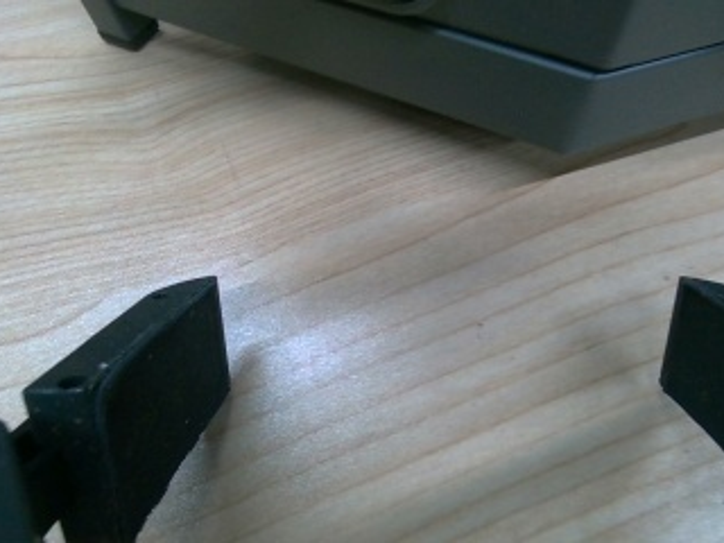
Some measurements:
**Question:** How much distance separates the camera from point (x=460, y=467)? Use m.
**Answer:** 0.093

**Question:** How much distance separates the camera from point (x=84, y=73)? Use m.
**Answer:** 0.144

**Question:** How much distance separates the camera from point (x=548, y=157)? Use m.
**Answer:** 0.126

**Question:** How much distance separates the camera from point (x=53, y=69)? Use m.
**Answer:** 0.145

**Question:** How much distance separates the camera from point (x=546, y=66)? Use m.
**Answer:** 0.088

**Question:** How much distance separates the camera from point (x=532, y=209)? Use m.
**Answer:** 0.119

